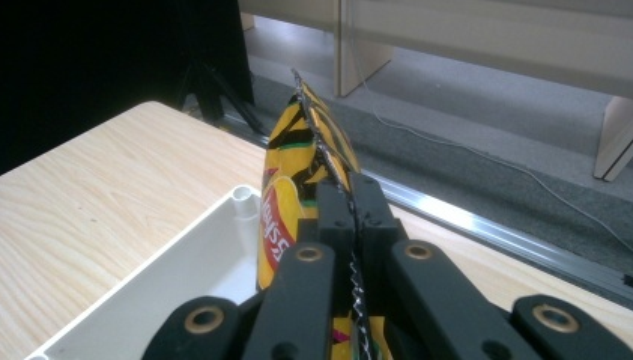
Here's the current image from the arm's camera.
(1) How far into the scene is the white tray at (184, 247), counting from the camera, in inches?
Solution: approx. 10.1 inches
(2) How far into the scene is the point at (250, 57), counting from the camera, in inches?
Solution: approx. 83.1 inches
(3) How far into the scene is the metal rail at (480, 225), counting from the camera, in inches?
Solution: approx. 44.9 inches
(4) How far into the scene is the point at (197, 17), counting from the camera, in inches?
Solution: approx. 49.0 inches
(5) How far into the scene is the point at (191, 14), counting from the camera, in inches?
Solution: approx. 48.6 inches
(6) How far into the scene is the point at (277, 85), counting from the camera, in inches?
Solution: approx. 72.4 inches
